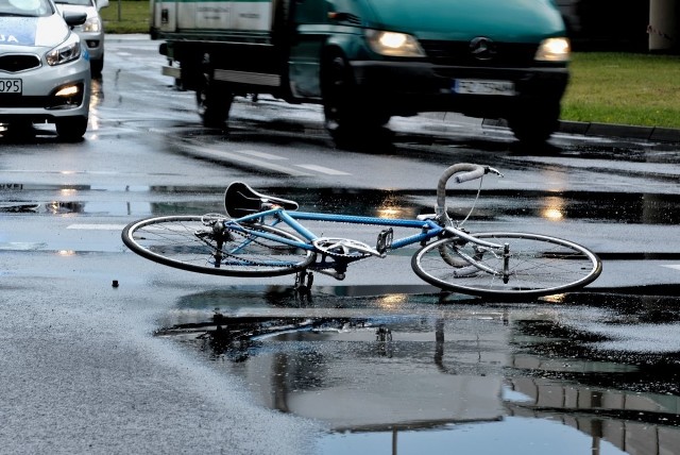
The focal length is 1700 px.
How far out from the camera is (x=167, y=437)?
5199 mm

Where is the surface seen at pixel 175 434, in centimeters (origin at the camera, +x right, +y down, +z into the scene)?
(-51, 64, 523)

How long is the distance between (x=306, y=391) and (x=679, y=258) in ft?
13.4

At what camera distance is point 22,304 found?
7.49 meters

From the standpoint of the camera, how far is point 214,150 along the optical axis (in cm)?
1598

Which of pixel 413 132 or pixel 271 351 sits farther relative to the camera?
pixel 413 132

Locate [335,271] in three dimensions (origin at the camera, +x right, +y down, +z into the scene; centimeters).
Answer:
(-2, 21, 809)

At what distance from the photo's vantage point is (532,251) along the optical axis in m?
8.53

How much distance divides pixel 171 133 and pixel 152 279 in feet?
32.6

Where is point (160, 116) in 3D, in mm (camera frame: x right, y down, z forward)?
(-2200, -1364, 20844)

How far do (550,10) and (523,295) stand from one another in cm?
904

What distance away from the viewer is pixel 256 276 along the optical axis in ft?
27.0

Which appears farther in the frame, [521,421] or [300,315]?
[300,315]

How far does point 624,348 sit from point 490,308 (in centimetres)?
104

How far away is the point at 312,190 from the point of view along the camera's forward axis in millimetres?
12555

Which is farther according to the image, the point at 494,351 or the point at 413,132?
the point at 413,132

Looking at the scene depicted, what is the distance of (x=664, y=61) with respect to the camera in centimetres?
3319

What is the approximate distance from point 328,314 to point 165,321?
736 millimetres

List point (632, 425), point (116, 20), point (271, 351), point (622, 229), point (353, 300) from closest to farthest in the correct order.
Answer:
point (632, 425), point (271, 351), point (353, 300), point (622, 229), point (116, 20)

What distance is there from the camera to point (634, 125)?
19469mm

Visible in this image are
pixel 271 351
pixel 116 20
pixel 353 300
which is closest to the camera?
pixel 271 351

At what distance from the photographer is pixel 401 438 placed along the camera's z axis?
520 centimetres

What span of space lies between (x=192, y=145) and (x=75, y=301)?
29.7 feet
